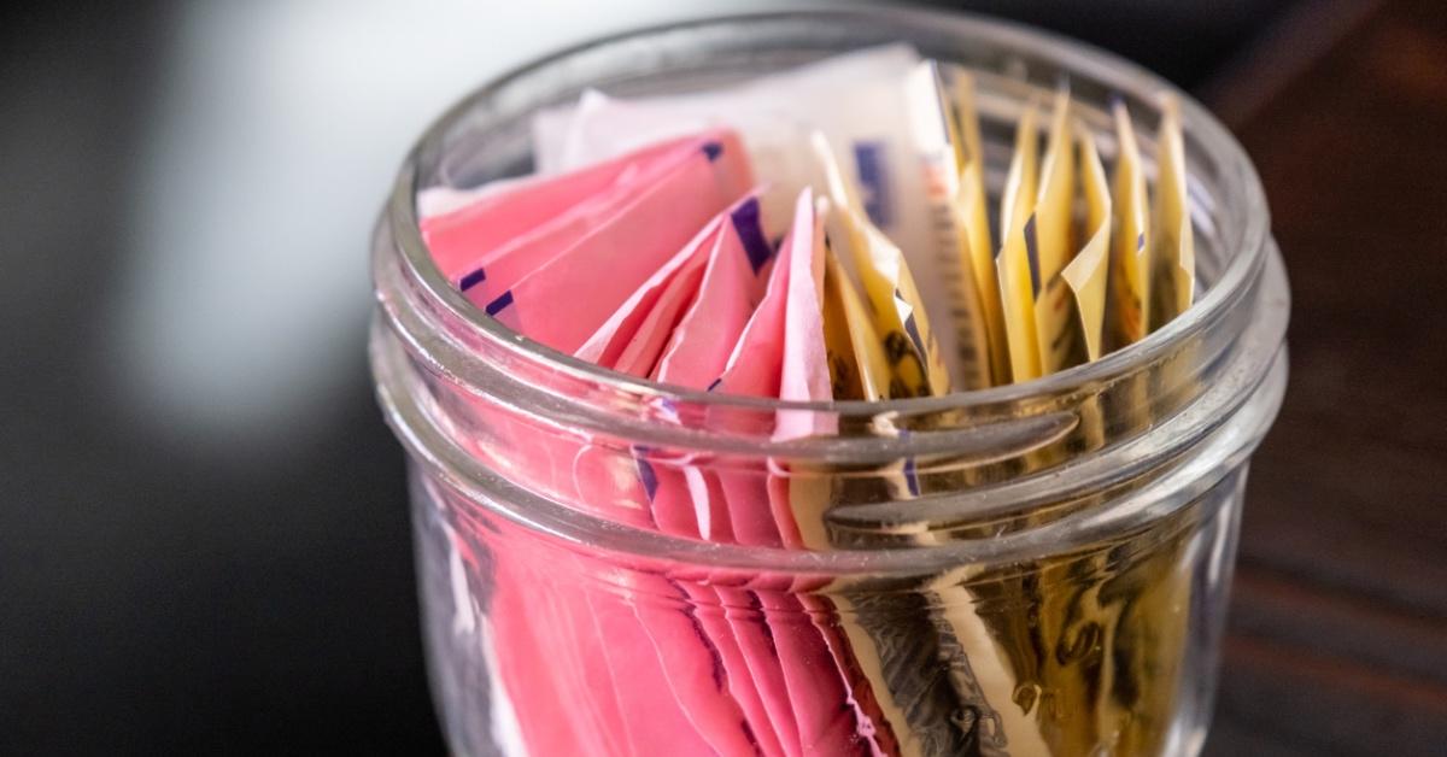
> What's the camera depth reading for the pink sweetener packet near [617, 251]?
21.4 centimeters
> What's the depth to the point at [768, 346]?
19.9 centimeters
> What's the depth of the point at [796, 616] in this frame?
19.3 centimeters
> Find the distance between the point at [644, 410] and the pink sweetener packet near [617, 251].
3.0 centimeters
